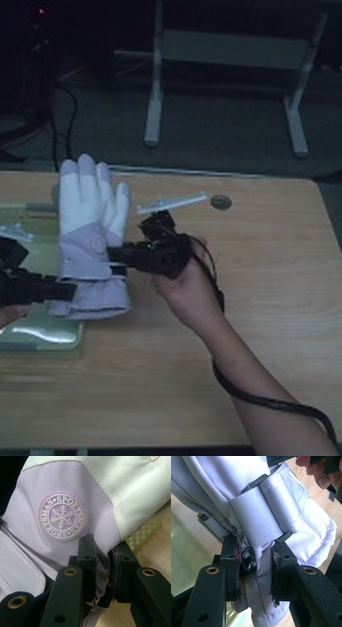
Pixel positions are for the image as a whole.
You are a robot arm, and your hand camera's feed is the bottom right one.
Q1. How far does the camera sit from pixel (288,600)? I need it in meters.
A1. Around 0.086 m.

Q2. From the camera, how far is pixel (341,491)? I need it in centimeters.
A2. Roughly 21.2 cm from the viewpoint.

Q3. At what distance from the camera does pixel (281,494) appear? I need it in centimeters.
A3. It's about 8.1 cm away.

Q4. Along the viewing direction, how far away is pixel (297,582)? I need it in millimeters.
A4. 73 mm or so.

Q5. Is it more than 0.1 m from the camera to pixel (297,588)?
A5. no

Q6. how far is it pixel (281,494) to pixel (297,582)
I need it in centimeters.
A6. Approximately 4.4 cm.

